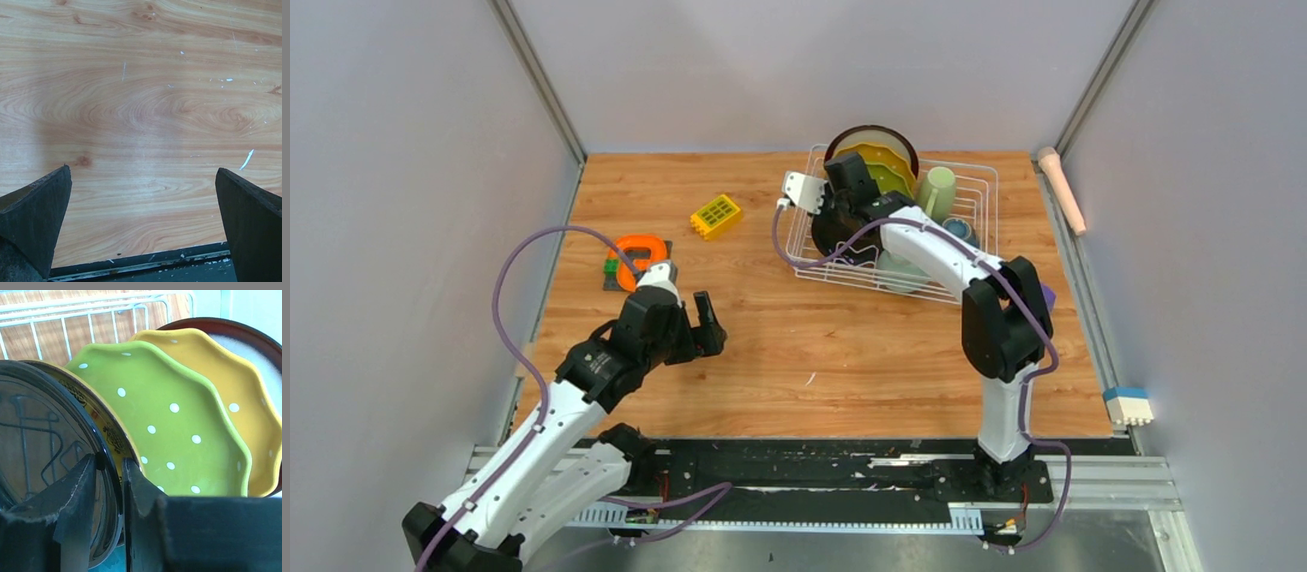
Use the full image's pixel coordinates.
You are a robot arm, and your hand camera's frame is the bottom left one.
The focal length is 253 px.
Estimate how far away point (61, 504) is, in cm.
7.6
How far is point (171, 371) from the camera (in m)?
0.168
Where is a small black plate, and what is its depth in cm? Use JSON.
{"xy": [24, 437], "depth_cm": 18.0}
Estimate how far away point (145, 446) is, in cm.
21.8
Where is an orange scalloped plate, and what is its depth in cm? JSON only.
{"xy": [248, 401], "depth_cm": 19.6}
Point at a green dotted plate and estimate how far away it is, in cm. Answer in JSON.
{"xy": [165, 419], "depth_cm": 19.5}
